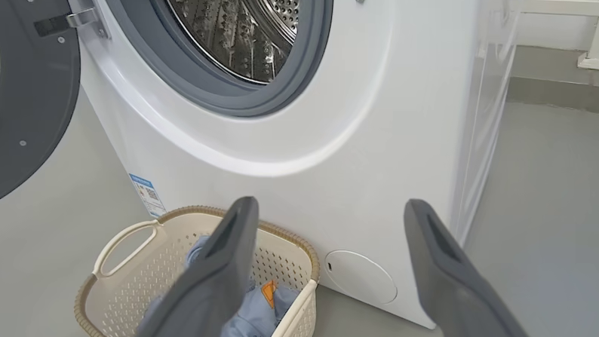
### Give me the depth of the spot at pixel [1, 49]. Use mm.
437

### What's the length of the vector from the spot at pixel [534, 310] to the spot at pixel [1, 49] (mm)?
755

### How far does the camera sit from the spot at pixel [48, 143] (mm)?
516

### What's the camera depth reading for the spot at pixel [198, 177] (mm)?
572

